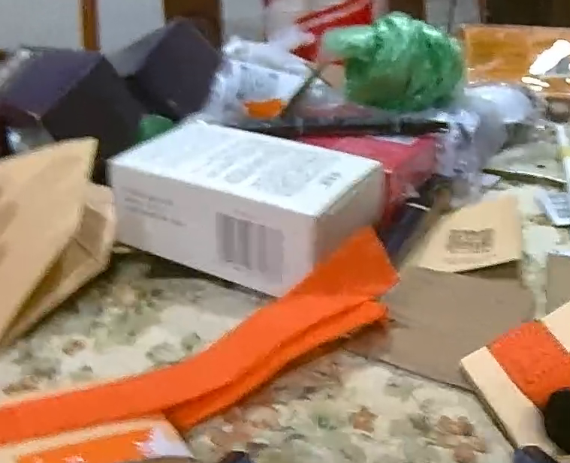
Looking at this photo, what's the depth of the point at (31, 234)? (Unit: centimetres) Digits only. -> 25.7
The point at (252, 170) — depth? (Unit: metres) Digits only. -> 0.242
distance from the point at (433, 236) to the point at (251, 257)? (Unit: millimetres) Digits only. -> 99
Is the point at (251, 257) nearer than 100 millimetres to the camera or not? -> No.
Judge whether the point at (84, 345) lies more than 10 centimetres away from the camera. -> Yes.
